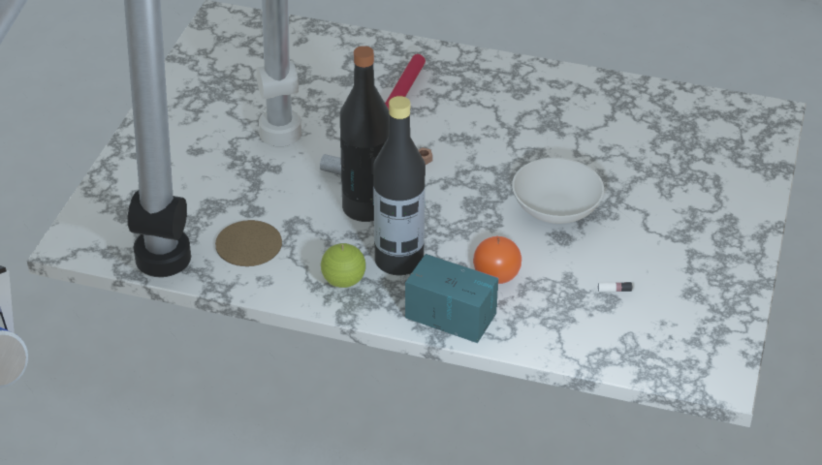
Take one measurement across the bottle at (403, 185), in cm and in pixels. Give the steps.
Actual span ~ 7.4 cm
Endpoints: (374, 185), (425, 185)
Span in pixels = 425 - 374 = 51 px
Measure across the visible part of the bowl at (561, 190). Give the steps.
Actual span ~ 14.3 cm
Endpoints: (513, 190), (603, 190)
Span in pixels = 603 - 513 = 90 px
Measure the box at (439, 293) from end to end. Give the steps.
Actual span ~ 14.2 cm
Endpoints: (405, 281), (495, 313)
Span in pixels = sqrt((495 - 405)**2 + (313 - 281)**2) = 96 px
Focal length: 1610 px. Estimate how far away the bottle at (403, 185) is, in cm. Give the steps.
Depth = focal length * actual span / span in pixels = 1610 * 7.4 / 51 = 233.6 cm
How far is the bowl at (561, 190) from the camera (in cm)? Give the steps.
Depth = focal length * actual span / span in pixels = 1610 * 14.3 / 90 = 255.8 cm
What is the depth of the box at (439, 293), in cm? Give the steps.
Depth = focal length * actual span / span in pixels = 1610 * 14.2 / 96 = 238.1 cm
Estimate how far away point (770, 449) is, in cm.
341.9
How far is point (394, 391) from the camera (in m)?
3.534
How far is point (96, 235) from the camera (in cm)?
250.8
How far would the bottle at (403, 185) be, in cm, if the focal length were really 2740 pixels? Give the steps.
Depth = focal length * actual span / span in pixels = 2740 * 7.4 / 51 = 397.6 cm
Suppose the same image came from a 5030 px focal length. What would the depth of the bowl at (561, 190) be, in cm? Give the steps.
Depth = focal length * actual span / span in pixels = 5030 * 14.3 / 90 = 799.2 cm
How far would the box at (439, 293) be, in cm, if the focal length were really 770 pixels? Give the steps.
Depth = focal length * actual span / span in pixels = 770 * 14.2 / 96 = 113.9 cm
